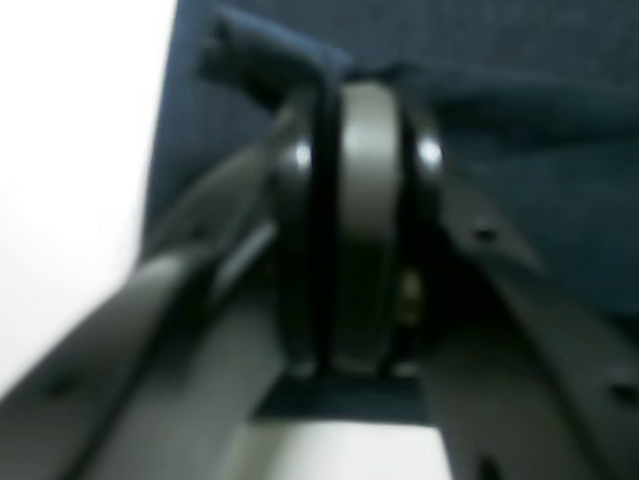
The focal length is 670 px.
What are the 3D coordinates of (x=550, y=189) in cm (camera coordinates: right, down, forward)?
(7.7, -1.7, 22.0)

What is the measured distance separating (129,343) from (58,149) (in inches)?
5.19

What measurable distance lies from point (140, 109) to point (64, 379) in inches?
5.46

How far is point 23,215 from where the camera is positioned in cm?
18.0

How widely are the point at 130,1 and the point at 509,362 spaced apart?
0.544 feet

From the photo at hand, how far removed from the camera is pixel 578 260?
0.714 feet

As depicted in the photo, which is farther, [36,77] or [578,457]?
[36,77]

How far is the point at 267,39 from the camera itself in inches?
7.89

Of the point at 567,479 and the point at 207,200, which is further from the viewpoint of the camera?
the point at 207,200

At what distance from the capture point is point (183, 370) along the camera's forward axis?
7.5cm

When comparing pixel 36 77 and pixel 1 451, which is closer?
pixel 1 451

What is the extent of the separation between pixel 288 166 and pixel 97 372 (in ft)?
0.138

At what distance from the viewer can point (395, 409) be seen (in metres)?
0.196

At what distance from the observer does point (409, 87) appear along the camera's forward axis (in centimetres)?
21.1

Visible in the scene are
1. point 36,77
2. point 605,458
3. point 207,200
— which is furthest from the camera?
point 36,77

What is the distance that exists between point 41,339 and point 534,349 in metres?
0.144

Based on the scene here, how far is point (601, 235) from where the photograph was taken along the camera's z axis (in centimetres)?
22.2

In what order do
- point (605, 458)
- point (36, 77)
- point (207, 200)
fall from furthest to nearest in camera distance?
point (36, 77)
point (207, 200)
point (605, 458)

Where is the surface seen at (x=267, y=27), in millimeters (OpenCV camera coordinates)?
(-16, -66, 202)

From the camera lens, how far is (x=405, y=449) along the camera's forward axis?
19.6cm

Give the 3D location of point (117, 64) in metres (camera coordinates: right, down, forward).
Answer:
(-0.058, -0.051, 0.191)

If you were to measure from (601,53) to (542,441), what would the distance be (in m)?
0.203

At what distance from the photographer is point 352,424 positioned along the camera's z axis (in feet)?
0.637
